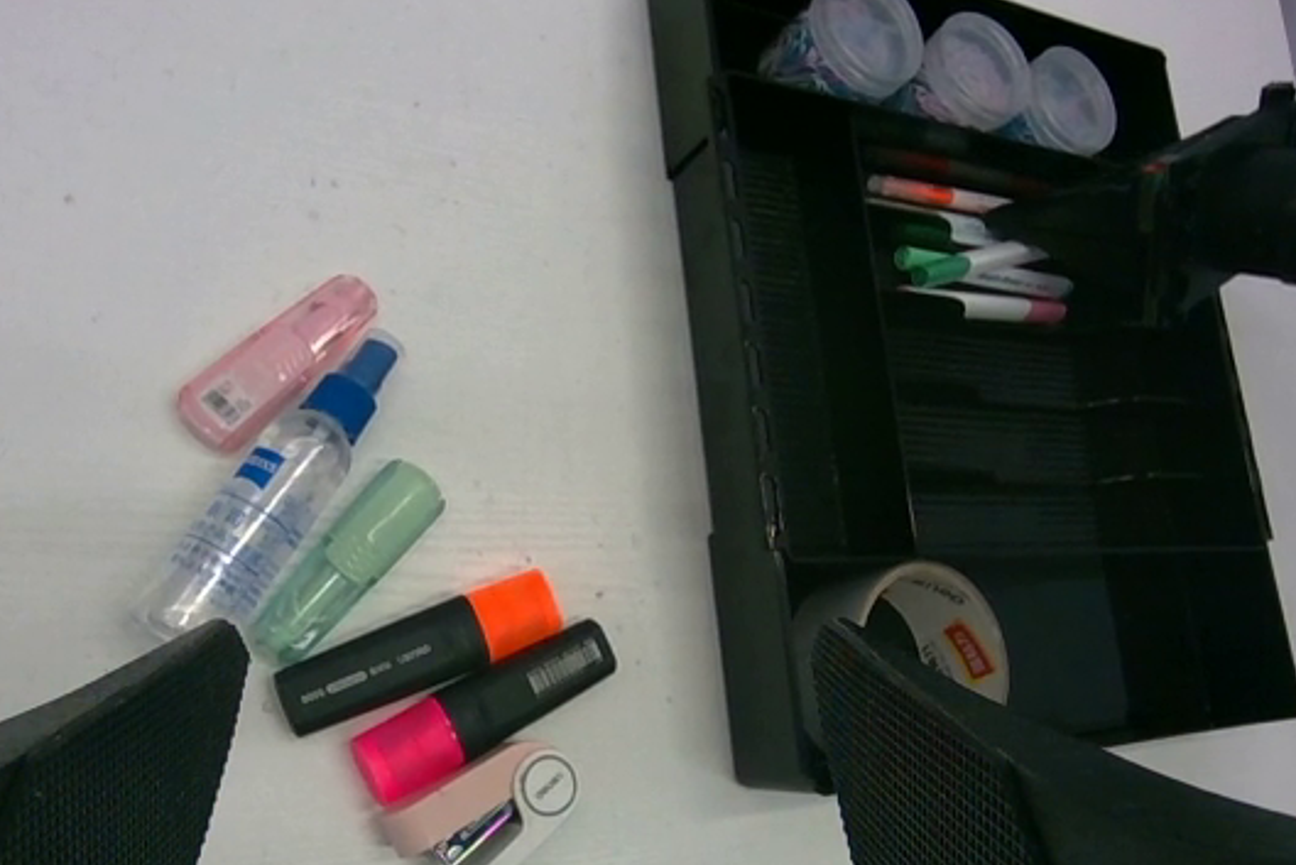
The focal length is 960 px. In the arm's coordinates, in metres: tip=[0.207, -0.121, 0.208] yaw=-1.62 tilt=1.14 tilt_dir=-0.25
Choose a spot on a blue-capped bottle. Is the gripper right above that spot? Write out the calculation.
Blue-capped bottle: at (224, 564)
Where the gripper would land: (304, 743)
Offset right in the image ≈ -0.034 m
Offset up in the image ≈ 0.053 m
Image right, in the arm's axes = (cos(yaw), sin(yaw)) = (cos(-1.62), sin(-1.62)) = (-0.049, -0.999)
Image up, in the arm's axes = (-sin(yaw), cos(yaw)) = (0.999, -0.049)
Move = offset right × image right + offset up × image up = -0.034 × (-0.049, -0.999) + 0.053 × (0.999, -0.049) = (0.055, 0.031) m
Target = tip + move = (0.207, -0.121) + (0.055, 0.031) = (0.262, -0.090) m
Distance to move = √(0.055² + 0.031²) = 0.063 m
Lined up (within 0.02 m)? 0.063 ≥ 0.02, so no
